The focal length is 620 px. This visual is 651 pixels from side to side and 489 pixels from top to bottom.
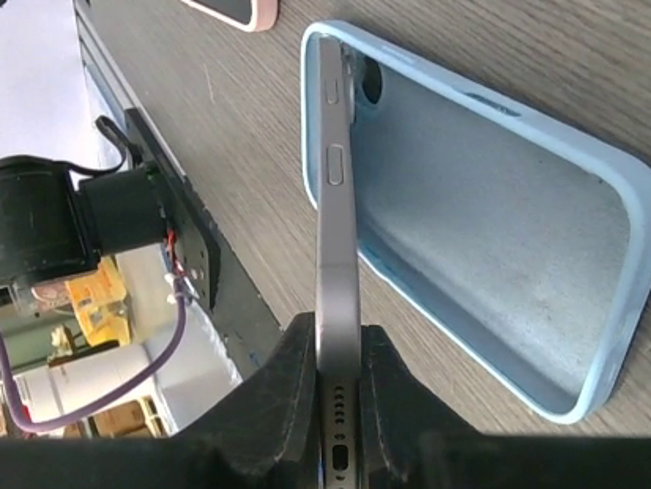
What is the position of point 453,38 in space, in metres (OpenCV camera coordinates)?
(0.036, -0.058, 0.175)

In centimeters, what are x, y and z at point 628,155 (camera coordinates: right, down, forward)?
(6.6, -1.9, 13.1)

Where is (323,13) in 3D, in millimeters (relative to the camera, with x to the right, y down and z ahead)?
(0, -86, 233)

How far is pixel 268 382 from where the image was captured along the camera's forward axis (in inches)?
3.96

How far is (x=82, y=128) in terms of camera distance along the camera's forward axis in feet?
2.552

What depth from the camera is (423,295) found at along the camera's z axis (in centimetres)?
20.3

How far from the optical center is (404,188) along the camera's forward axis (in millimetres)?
212

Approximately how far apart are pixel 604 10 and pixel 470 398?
13.3 cm

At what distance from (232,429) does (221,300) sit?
385mm

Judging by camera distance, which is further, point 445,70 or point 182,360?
point 182,360

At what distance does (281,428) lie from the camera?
82 mm

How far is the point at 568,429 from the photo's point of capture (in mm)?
173

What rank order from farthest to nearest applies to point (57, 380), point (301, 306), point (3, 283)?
1. point (57, 380)
2. point (3, 283)
3. point (301, 306)

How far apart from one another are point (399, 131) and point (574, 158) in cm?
8.1

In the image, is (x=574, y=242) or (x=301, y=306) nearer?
(x=574, y=242)

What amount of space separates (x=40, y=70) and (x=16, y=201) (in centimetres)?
35.1

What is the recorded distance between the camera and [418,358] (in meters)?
0.237

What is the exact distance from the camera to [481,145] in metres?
0.174

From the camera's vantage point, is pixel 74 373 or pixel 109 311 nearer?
pixel 74 373

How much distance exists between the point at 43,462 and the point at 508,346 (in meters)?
0.166

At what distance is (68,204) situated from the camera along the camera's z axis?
1.479ft

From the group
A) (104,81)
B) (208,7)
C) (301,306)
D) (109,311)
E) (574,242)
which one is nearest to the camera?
(574,242)

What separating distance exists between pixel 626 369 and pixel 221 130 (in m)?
0.277
